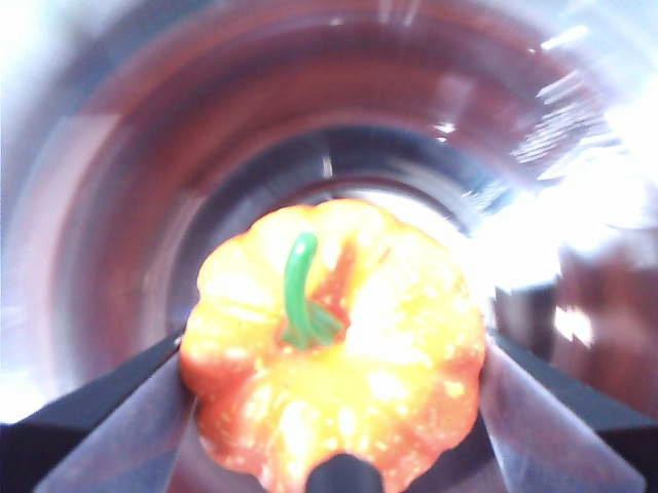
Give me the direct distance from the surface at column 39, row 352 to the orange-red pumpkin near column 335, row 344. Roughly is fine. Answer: 11 centimeters
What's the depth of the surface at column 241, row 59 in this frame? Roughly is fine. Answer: 17 centimeters
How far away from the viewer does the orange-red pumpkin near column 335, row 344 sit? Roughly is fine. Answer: 10 centimeters
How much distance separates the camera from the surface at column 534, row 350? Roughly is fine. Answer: 20 centimeters
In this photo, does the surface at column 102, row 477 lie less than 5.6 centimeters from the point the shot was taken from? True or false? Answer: false
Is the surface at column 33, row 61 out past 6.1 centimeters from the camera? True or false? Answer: true
